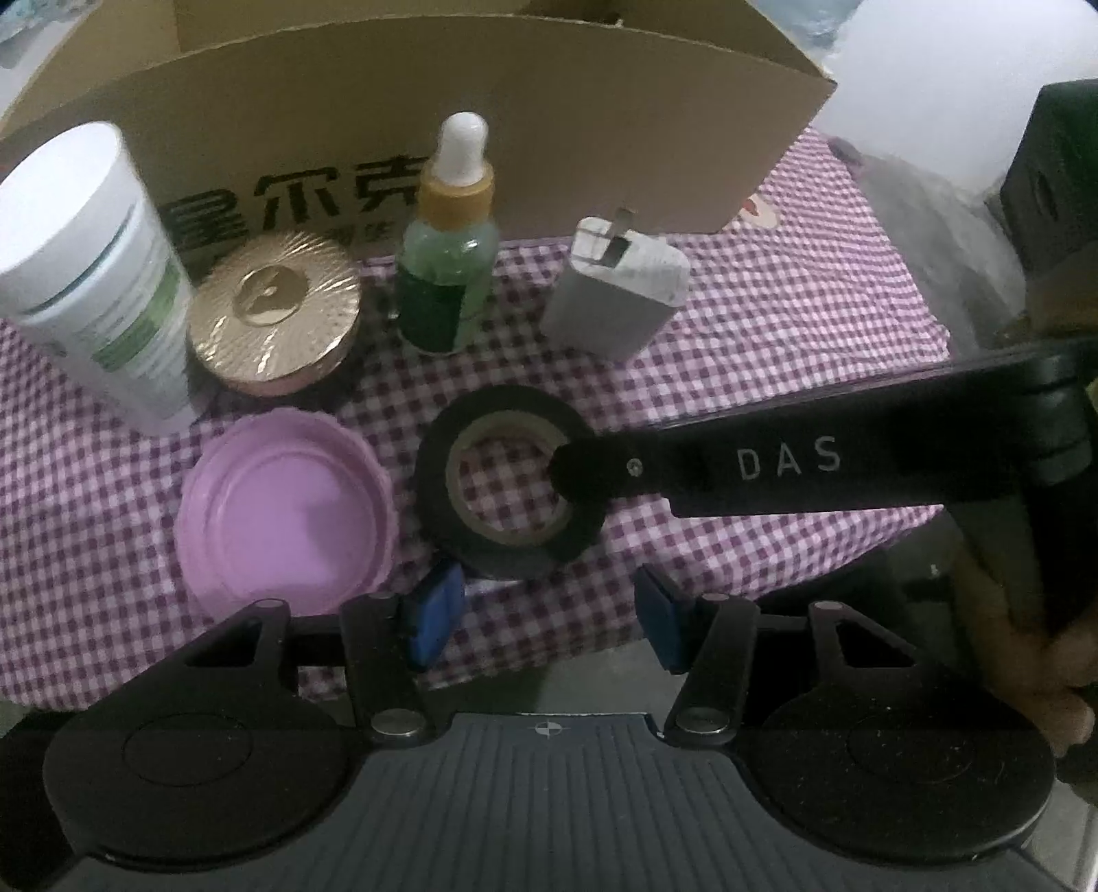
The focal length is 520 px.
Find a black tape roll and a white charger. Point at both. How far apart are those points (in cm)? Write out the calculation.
Black tape roll: pixel (508, 410), depth ≈ 17.2 cm
White charger: pixel (619, 286), depth ≈ 16.1 cm
Gap across the image ≈ 5.4 cm
Depth gap = 17.2 − 16.1 = 1.1 cm
Distance = √(gap across the image² + depth gap²) = √(5.4² + 1.1²) = 5.5 cm
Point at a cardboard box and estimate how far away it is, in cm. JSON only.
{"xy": [261, 116], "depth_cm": 10.5}
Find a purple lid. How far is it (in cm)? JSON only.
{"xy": [287, 512], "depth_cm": 15.1}
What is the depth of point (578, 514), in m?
0.17
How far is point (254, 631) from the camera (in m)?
0.08
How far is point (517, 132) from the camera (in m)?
0.15
